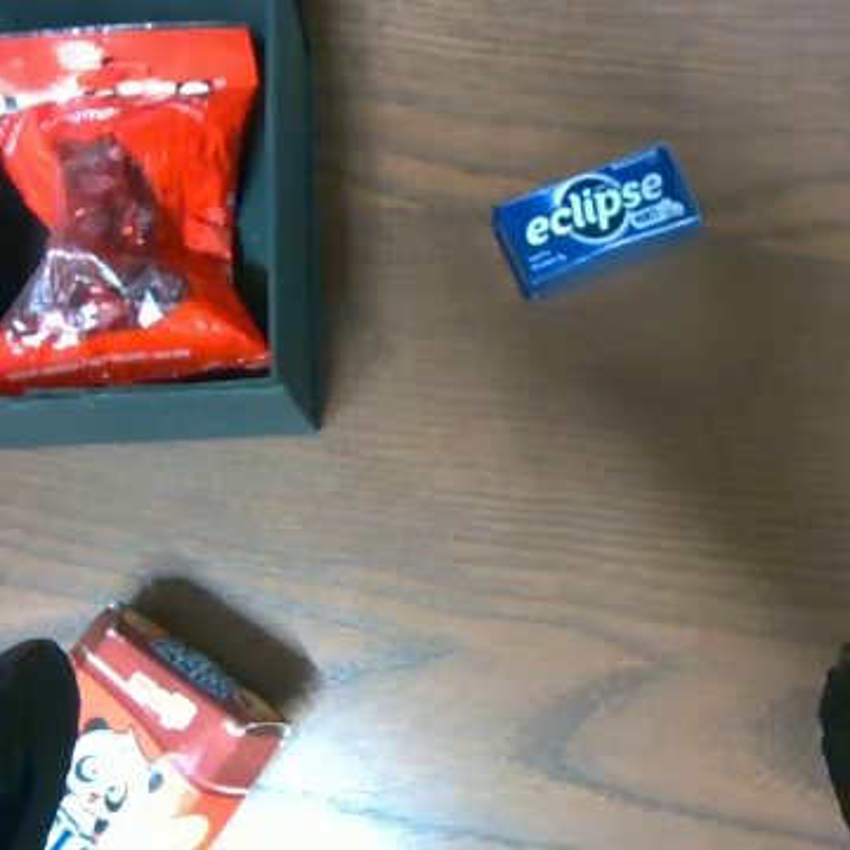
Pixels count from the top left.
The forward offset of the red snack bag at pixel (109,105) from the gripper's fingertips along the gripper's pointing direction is 0.240 meters.
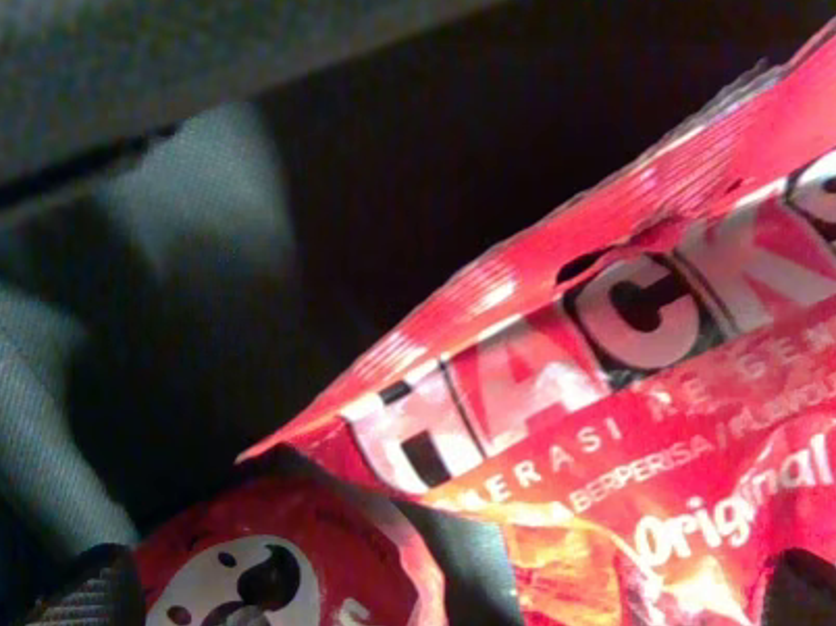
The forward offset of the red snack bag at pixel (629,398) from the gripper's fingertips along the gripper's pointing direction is 0.010 meters.
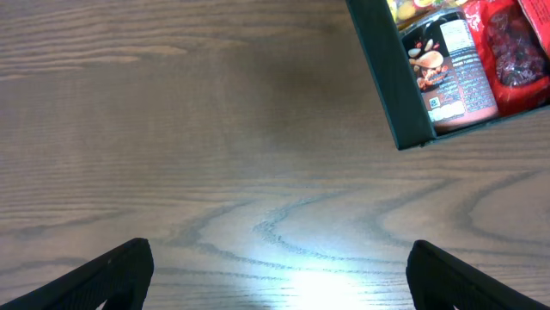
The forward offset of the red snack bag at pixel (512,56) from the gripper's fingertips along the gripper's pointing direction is 0.194 meters.
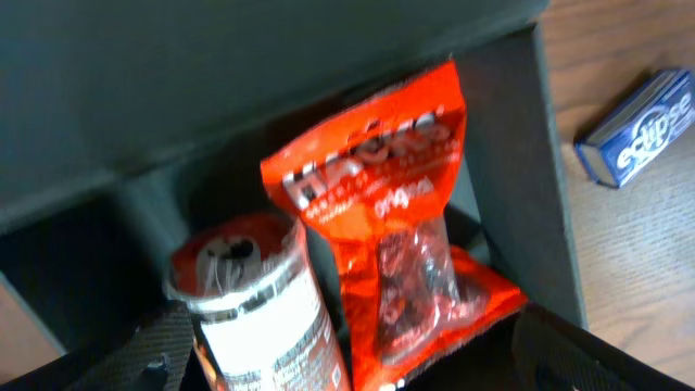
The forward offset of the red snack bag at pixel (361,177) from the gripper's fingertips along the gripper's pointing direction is 0.077 meters.
